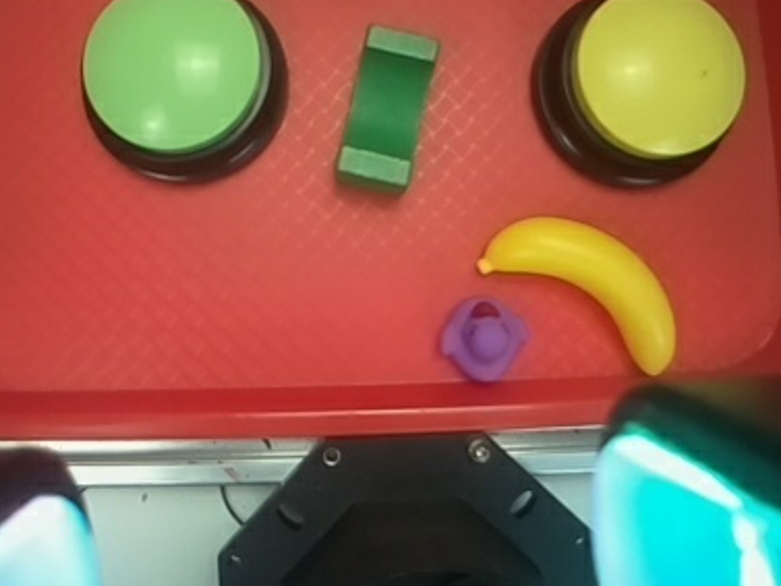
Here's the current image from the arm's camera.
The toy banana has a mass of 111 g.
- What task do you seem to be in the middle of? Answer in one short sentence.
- I seem to be positioned over a red surface to handle or press the objects on it.
- How wide is the small purple toy at (485, 338), for grasping purposes? Answer in a sentence.
- The physical width of the small purple toy at (485, 338) comes out to 3.1 cm.
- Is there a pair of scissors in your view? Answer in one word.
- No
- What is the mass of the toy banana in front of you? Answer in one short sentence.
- The toy banana has a mass of 111 g.
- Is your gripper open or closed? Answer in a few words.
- It is open.
